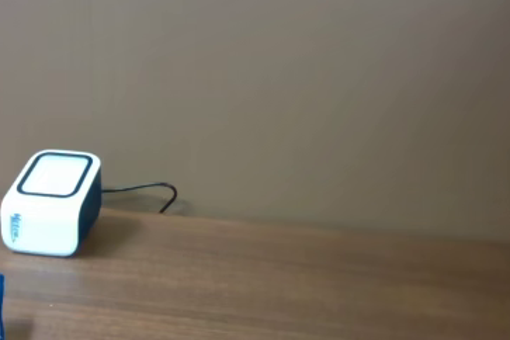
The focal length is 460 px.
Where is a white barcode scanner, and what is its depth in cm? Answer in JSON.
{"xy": [54, 197], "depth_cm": 50.3}
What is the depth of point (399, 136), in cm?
57.3
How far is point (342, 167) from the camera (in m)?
0.597
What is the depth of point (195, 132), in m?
0.596
